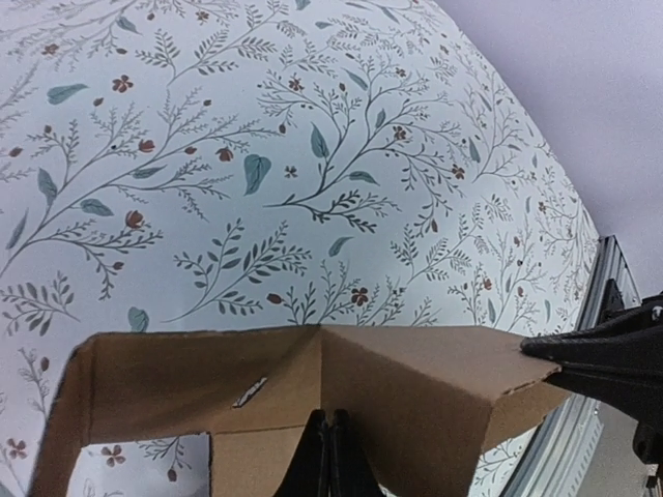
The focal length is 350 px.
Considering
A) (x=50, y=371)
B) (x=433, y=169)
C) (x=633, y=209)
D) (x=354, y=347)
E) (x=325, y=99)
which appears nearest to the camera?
(x=354, y=347)

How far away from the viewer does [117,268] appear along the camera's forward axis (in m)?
0.183

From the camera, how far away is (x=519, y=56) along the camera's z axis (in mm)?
465

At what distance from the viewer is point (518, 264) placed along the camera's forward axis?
13.52 inches

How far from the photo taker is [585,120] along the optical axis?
447 millimetres

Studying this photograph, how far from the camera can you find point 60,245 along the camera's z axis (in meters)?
0.170

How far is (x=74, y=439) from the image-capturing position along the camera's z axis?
0.445 feet

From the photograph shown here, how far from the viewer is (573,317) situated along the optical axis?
373 mm

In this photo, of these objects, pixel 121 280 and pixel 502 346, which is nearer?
pixel 502 346

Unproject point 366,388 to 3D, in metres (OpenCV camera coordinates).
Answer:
(0.010, 0.039, 0.089)

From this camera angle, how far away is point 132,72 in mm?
219

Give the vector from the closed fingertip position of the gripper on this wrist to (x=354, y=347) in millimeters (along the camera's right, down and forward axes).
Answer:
(7, -23, 3)

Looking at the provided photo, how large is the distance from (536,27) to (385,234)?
464mm

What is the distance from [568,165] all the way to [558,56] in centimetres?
18.5

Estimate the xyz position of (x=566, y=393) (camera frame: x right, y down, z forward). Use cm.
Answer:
(12.3, 7.8, 14.3)

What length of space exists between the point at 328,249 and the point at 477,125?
0.881 feet

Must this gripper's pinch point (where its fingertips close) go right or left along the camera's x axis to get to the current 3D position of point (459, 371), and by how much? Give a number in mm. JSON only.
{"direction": "right", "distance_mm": 31}

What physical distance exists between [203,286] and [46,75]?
207 millimetres

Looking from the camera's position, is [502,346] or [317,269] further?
[317,269]

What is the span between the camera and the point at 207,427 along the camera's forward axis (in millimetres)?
171

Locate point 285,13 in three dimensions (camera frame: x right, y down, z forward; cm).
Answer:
(-4.4, -23.3, 30.5)

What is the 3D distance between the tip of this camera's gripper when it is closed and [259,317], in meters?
0.128

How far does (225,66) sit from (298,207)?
135mm

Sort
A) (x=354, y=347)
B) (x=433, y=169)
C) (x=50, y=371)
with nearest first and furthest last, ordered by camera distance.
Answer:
(x=354, y=347), (x=50, y=371), (x=433, y=169)

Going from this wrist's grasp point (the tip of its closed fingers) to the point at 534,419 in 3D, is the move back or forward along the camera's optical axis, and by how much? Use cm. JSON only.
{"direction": "forward", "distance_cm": 4.7}

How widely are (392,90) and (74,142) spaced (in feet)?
0.951

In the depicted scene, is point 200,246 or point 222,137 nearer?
point 200,246
